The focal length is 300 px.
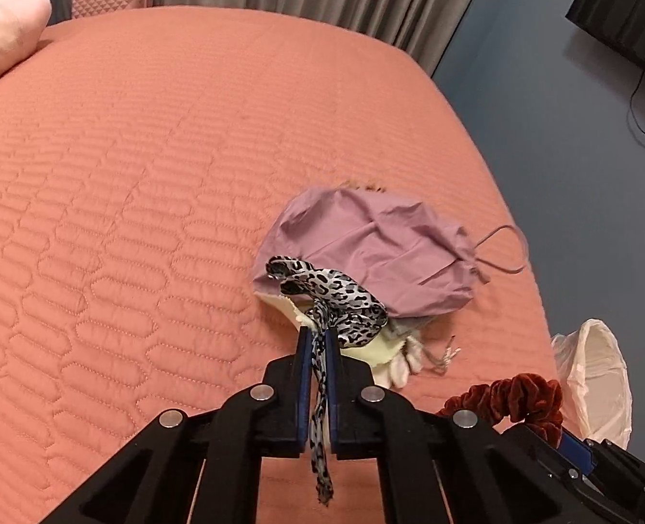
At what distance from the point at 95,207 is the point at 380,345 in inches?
10.56

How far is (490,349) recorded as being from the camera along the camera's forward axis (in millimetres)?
245

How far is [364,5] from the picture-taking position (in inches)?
39.38

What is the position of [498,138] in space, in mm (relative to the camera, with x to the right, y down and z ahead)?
(760, -530, 1046)

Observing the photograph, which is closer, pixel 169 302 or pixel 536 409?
pixel 536 409

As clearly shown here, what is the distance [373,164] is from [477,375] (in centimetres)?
25.9

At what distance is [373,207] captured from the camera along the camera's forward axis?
0.695 ft

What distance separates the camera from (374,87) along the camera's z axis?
0.51 m

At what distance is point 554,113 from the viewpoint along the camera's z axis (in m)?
0.73

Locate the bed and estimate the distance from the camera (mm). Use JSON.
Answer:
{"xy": [122, 210], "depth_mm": 218}

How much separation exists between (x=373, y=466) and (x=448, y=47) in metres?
1.75

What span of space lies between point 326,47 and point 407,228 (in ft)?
2.18

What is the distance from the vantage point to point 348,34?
2.652 ft

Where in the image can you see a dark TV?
[643, 17]

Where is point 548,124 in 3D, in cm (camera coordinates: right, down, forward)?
(82.2, -49.9, 76.7)

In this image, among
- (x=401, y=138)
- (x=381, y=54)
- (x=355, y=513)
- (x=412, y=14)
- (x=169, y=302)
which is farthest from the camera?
(x=412, y=14)

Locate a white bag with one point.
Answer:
[599,369]

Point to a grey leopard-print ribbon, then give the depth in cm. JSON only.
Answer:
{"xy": [339, 294], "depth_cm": 15.2}

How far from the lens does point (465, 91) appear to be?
1282 mm

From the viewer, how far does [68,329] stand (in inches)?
5.96

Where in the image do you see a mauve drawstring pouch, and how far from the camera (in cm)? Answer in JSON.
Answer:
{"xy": [378, 248], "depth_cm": 20.3}

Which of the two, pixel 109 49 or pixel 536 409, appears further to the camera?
pixel 109 49
